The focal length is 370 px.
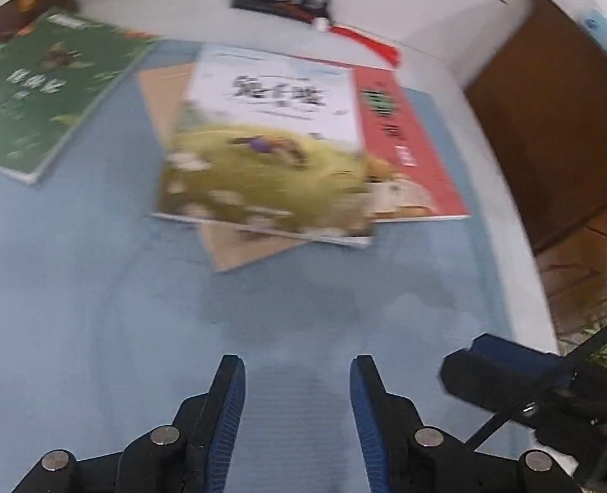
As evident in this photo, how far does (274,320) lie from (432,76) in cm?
49.3

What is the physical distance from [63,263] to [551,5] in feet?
2.31

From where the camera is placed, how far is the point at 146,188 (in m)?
0.26

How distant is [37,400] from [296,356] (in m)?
0.17

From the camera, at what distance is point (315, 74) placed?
36.6 cm

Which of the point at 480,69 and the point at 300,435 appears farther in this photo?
the point at 480,69

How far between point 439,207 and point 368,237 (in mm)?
102

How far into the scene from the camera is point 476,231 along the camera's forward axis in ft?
1.22

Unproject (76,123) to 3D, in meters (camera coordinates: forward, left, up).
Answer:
(0.255, 0.186, 0.104)

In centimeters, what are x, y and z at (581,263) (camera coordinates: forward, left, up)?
(53.3, -50.0, -2.2)

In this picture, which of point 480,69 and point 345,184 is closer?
point 345,184

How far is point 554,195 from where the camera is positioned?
45.0 centimetres

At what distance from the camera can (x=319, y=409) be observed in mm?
231

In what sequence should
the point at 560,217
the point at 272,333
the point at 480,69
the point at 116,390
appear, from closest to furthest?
1. the point at 116,390
2. the point at 272,333
3. the point at 560,217
4. the point at 480,69

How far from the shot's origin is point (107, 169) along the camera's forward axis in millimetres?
252

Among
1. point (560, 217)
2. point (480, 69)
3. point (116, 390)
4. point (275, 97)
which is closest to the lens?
point (116, 390)

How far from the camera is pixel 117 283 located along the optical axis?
219 millimetres

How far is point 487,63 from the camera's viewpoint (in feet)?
1.88

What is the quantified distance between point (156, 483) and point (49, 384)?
172mm

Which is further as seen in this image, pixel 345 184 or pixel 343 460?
pixel 345 184

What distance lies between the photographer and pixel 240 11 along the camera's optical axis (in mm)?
437

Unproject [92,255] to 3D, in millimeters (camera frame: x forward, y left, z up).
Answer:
(220, 140, -5)

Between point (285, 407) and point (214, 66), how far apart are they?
0.31 metres
